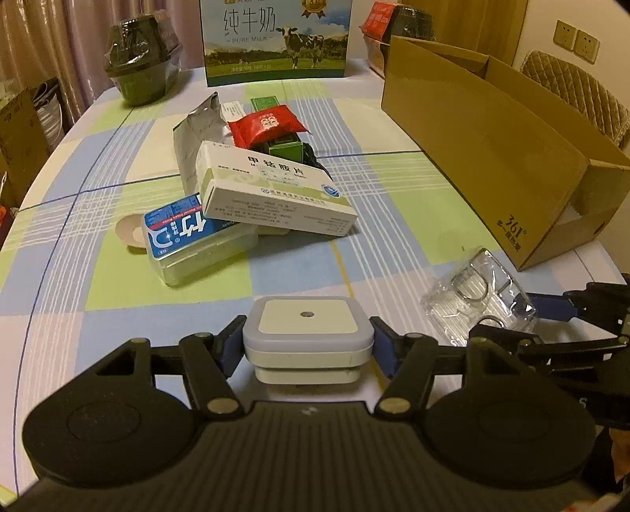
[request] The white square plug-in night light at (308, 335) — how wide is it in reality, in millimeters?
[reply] 54 mm
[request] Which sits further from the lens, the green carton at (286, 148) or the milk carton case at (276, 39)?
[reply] The milk carton case
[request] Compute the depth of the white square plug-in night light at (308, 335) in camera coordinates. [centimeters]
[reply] 11.9 cm
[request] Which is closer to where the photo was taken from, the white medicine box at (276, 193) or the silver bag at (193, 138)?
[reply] The white medicine box
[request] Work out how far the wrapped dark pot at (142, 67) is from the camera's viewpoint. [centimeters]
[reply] 35.8 cm
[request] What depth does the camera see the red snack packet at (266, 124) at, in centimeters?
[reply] 23.6 cm
